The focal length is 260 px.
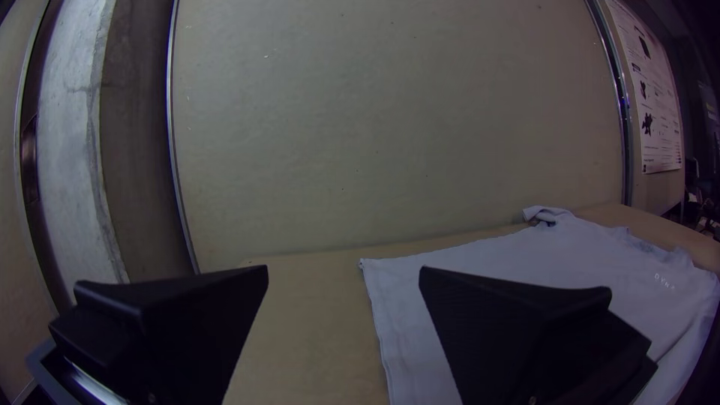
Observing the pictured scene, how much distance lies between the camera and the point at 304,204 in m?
0.579

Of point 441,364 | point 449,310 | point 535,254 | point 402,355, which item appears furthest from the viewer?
point 535,254

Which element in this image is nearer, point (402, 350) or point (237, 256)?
point (402, 350)

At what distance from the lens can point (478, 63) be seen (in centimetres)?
50.3

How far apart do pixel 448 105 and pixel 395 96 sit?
5.00 inches

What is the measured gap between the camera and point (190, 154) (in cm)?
54.4

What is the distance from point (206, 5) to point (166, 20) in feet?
0.447

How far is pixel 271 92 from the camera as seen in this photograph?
1.715 ft

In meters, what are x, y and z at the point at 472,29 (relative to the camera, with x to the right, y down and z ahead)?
(0.326, -0.448, 0.484)

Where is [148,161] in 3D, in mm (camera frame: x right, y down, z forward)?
(-466, -106, 484)

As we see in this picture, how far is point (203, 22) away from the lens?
0.471m

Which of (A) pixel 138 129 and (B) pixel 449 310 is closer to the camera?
(B) pixel 449 310

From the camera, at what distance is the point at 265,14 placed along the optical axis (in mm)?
477

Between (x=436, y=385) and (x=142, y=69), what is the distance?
807mm

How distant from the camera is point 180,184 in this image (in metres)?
0.557

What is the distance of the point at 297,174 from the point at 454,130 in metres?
0.370

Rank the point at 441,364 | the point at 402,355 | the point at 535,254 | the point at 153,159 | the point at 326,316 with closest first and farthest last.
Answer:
the point at 441,364, the point at 402,355, the point at 326,316, the point at 535,254, the point at 153,159

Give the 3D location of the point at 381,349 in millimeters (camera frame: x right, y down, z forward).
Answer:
(41, 157, 248)

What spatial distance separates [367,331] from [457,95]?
0.528m

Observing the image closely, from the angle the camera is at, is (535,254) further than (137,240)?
No

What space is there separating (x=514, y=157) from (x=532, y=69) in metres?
0.270

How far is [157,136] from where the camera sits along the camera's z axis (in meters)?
0.511

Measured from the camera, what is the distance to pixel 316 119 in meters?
0.540
